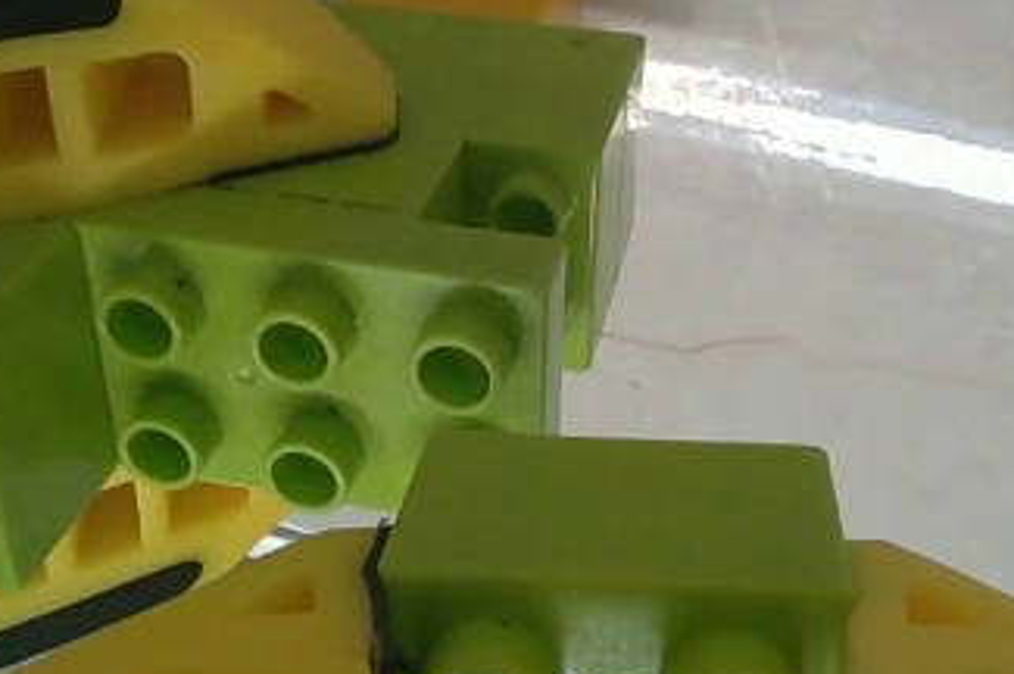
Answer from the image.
Operator: If the arm must stay on the far side of the lime-green block @ <613, 610> from the long lime-green brick @ <313, 413>, which side of the lime-green block @ <613, 610> should it be on, right or left?
[1] left
[2] right
Robot: 2
Operator: For an arm entering from the right edge of the camera's view, which of the long lime-green brick @ <313, 413> or the lime-green block @ <613, 610> is first in line?
[1] the long lime-green brick
[2] the lime-green block
Robot: 2
Operator: Towing the lime-green block @ <613, 610> and the long lime-green brick @ <313, 413> away from the lens together, is the lime-green block @ <613, 610> the trailing one?
[1] no
[2] yes
Robot: 2
